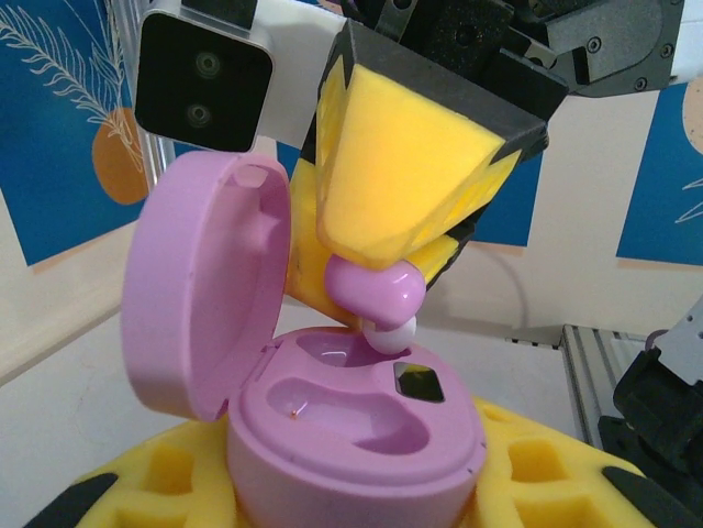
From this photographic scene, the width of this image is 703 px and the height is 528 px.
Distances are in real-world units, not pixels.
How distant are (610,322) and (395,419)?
2.380ft

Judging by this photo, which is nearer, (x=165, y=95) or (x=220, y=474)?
(x=220, y=474)

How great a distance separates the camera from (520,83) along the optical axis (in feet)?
0.41

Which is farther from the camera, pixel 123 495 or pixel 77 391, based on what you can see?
pixel 77 391

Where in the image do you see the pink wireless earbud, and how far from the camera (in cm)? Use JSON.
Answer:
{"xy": [374, 295], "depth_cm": 8.1}

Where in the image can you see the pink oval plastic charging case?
(354, 446)

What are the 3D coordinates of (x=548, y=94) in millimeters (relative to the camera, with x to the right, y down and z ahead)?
(57, -49, 125)

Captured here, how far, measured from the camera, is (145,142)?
76.6cm

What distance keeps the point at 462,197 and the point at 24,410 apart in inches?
24.73

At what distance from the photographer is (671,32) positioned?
18.8cm

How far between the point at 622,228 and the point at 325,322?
46.1 centimetres

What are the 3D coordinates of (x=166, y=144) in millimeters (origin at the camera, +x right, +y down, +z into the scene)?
(-336, -215, 778)

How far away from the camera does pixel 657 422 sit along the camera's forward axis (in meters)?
0.34

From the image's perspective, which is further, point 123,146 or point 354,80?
point 123,146

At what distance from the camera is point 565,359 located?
0.61m

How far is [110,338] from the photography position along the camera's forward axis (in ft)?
2.16

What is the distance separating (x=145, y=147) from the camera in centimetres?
76.9

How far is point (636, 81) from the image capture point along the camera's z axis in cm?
19.7

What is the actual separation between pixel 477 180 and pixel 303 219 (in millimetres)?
43
